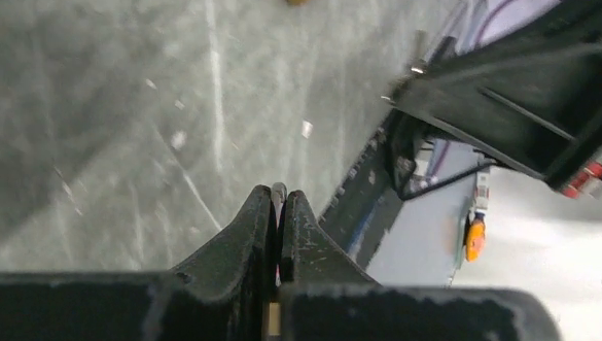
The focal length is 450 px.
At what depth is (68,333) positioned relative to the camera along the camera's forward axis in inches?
1.27

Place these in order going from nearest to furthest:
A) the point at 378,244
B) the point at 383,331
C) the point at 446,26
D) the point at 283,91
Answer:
the point at 383,331
the point at 283,91
the point at 378,244
the point at 446,26

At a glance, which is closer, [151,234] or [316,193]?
[151,234]

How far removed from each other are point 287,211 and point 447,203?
607mm

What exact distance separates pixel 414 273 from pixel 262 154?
40.8cm

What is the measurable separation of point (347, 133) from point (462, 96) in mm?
145

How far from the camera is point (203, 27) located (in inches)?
7.42

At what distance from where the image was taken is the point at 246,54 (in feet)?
0.711

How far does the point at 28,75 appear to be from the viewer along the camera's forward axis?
0.133 m

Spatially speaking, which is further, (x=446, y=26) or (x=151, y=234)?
(x=446, y=26)

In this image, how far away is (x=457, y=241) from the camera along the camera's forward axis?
2.732 feet

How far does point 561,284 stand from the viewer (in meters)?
1.282

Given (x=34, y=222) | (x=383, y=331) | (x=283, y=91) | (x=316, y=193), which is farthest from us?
(x=316, y=193)

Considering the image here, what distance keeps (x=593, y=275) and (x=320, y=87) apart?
1234mm

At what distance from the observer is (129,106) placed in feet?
0.545

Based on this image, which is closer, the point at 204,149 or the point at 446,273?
the point at 204,149

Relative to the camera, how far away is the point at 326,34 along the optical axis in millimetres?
279

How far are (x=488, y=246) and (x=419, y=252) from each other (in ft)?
2.718

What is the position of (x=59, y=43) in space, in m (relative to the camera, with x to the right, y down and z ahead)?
(-0.077, -0.040, 0.139)

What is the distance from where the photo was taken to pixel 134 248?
0.184 metres

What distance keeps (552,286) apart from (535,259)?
5.44 inches

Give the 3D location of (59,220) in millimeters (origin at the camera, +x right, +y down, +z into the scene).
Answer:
(-83, 17, 153)

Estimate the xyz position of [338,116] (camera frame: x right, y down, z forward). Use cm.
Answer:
(2.6, -3.8, 31.6)
